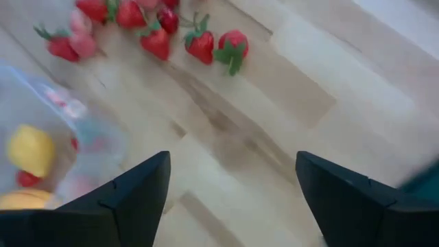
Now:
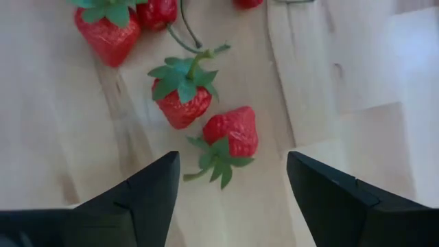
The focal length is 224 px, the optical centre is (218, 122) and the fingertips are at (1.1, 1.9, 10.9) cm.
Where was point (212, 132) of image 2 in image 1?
[221, 44]
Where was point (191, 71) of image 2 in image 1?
[196, 27]
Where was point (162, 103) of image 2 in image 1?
[191, 48]
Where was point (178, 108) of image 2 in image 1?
[199, 45]
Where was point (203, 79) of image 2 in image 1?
[202, 27]
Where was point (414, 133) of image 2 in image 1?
out of view
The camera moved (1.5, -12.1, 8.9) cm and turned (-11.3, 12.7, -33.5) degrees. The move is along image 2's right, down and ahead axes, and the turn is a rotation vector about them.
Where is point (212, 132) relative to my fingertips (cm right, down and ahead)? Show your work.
Same point in image 1: (221, 44)
Lens distortion: small
Without the rotation = (221, 44) rotated by (11.3, -12.7, 33.5) degrees = (232, -6)
Shift in y = -6 - 132 = -138 px
Pixels from centre = -6 - 122 = -128 px
Depth = (focal length × move down - pixels from centre × move ahead) / shift = (224 × (-12.1) - (-128) × 8.9) / (-138) = (-2710.4 - (-1139.2)) / (-138) = -1571.2 / (-138) = 11.4 cm
Right of the camera = (x - centre x) × depth / focal length = (212 - 218) × 11.4 / 224 = -0.3 cm
Down from the camera = (y - centre y) × depth / focal length = (132 - 122) × 11.4 / 224 = 0.5 cm
From the fingertips = (right, down, depth) - fingertips = (-0.3, 0.5, 11.4) - (1.1, 1.9, 10.9) = (-1.4, -1.4, 0.5) cm
Is that point where the fingertips would close? maybe
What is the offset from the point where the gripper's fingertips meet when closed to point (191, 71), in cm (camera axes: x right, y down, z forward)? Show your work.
Same point in image 1: (196, 27)
Lens distortion: small
Without the rotation = (196, 27) rotated by (11.3, -12.7, 33.5) degrees = (220, -42)
Shift in y = -42 - 71 = -113 px
Pixels from centre = -42 - 122 = -164 px
Depth = (focal length × move down - pixels from centre × move ahead) / shift = (224 × (-12.1) - (-164) × 8.9) / (-113) = (-2710.4 - (-1459.6)) / (-113) = -1250.8 / (-113) = 11.1 cm
Right of the camera = (x - centre x) × depth / focal length = (191 - 218) × 11.1 / 224 = -1.3 cm
Down from the camera = (y - centre y) × depth / focal length = (71 - 122) × 11.1 / 224 = -2.5 cm
From the fingertips = (right, down, depth) - fingertips = (-1.3, -2.5, 11.1) - (1.1, 1.9, 10.9) = (-2.4, -4.4, 0.2) cm
Is that point where the fingertips would close? no
